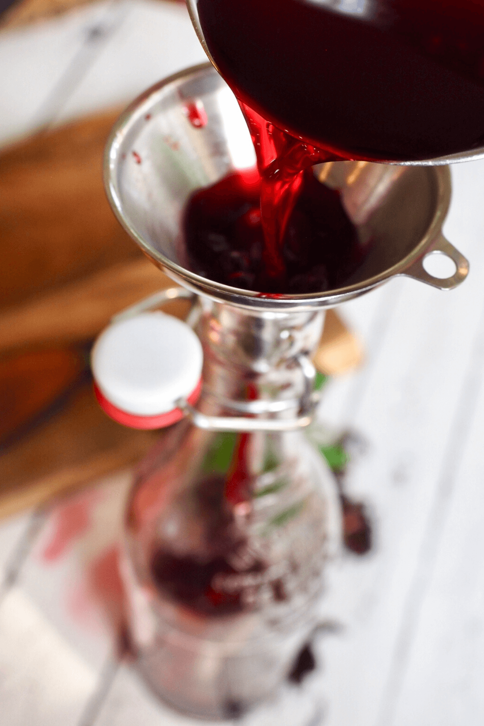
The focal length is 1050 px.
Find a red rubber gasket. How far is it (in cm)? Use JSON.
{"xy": [144, 420], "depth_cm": 26.9}
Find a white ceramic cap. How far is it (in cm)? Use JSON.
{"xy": [147, 363], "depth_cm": 26.8}
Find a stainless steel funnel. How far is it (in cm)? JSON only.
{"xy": [226, 147], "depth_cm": 25.8}
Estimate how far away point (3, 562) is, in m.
0.39
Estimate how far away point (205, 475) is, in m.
0.32
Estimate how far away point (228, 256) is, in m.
0.25
